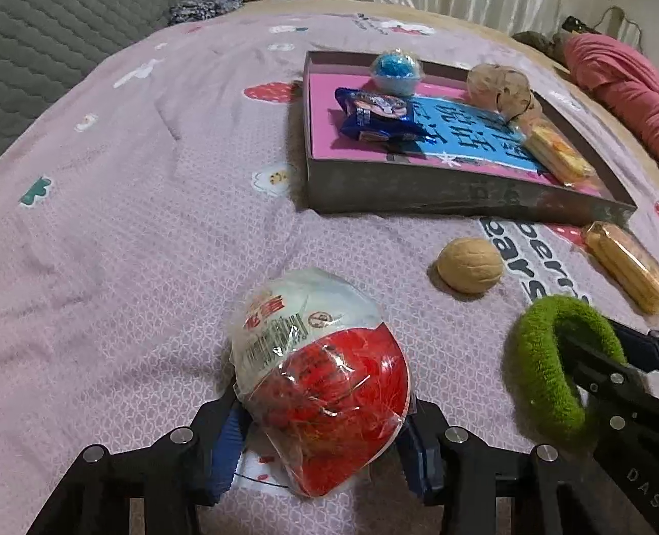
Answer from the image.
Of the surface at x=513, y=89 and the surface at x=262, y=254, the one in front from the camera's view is the surface at x=262, y=254.
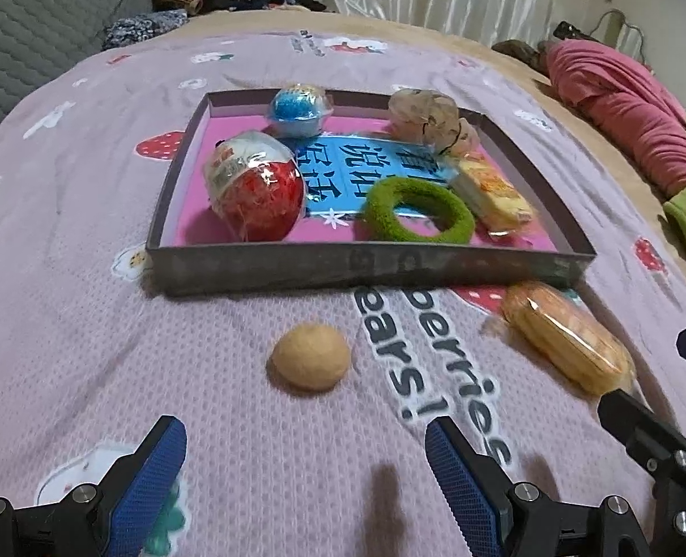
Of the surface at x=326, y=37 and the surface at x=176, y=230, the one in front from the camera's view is the surface at x=176, y=230.
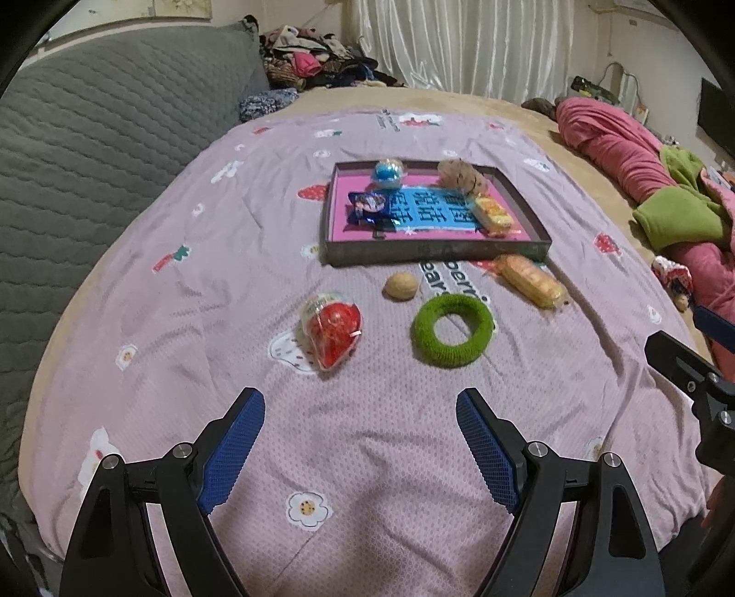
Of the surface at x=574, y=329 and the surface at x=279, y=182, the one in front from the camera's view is the surface at x=574, y=329.
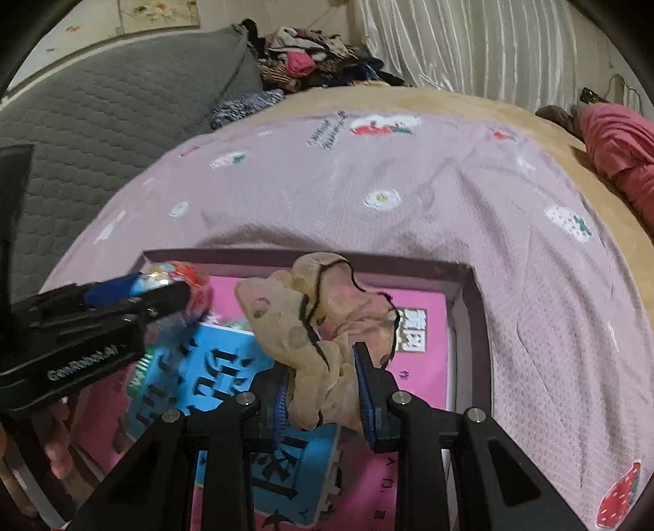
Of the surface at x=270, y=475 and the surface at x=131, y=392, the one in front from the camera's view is the surface at x=270, y=475.
